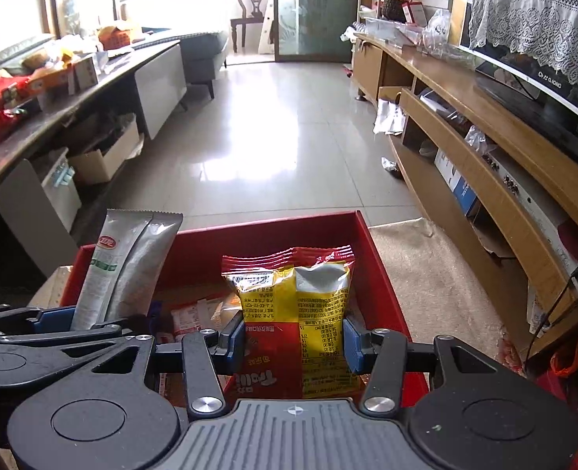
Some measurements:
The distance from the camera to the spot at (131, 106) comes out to 77.5 centimetres.
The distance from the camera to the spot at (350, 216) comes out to 25.4 centimetres.
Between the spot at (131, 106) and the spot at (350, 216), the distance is 86.0 centimetres.
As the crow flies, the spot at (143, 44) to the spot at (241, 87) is 65.1 centimetres.
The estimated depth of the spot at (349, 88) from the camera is 156.0 centimetres.
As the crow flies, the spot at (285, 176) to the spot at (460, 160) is 52.9 centimetres.
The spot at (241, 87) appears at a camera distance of 157.1 centimetres.
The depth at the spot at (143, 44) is 111.3 centimetres.
